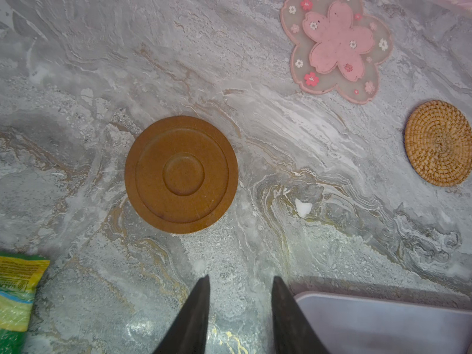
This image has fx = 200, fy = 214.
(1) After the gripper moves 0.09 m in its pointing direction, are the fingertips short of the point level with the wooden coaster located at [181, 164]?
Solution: yes
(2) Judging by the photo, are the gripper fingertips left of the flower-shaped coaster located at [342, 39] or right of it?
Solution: left
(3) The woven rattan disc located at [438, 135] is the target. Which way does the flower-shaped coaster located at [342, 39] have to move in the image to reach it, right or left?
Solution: right
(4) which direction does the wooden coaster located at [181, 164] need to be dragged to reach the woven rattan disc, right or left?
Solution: right
